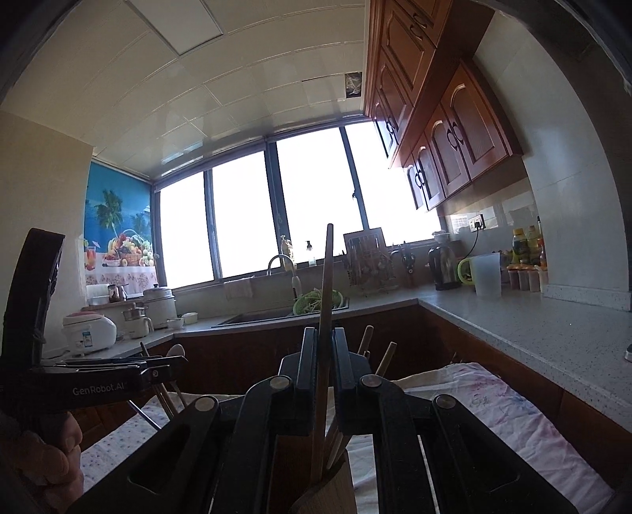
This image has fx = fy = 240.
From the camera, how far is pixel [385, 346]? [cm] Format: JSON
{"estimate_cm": 113.8}

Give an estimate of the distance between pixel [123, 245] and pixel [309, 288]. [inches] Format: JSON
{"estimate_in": 66.4}

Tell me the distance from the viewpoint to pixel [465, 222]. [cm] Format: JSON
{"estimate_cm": 146.3}

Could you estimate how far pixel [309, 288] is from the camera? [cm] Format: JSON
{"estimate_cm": 170.5}

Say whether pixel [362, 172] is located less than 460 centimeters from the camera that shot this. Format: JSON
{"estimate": true}

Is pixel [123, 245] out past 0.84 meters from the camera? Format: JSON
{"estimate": true}

